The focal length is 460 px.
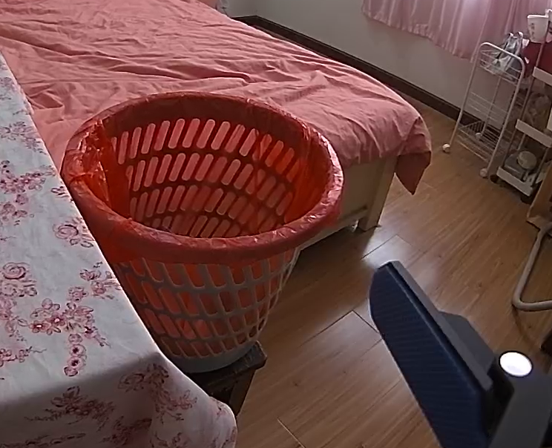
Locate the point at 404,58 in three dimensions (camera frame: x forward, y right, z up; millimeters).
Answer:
(2570, 809, 949)

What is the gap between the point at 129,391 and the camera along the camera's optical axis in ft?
0.865

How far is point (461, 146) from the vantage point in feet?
7.272

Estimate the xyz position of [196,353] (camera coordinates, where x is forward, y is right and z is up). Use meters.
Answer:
(0.496, -0.083, -0.147)

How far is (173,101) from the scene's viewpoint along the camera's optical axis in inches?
21.17

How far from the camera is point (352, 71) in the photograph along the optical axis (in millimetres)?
1406

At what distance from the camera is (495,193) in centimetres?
191.9

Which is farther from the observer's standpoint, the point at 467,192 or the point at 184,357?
the point at 467,192

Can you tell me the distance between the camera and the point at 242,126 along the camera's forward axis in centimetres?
56.7

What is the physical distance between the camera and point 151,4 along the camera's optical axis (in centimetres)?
179.8

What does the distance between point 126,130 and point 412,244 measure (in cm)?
125.4

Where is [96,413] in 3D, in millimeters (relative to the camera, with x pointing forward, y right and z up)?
(257, -106, -125)

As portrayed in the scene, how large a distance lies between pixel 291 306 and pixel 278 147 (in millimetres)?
780

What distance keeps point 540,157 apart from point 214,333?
6.459 feet

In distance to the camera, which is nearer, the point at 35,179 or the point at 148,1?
the point at 35,179

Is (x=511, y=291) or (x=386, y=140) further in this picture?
(x=511, y=291)

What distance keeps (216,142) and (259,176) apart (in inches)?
2.78

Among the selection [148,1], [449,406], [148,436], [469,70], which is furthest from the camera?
[469,70]

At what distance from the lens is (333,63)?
1434 millimetres

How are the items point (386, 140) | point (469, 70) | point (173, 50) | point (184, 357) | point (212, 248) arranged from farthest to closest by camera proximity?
point (469, 70) > point (173, 50) > point (386, 140) > point (184, 357) > point (212, 248)

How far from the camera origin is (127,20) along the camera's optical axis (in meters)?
1.584

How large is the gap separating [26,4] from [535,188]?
245.1 centimetres

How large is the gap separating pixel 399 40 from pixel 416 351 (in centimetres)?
278.4
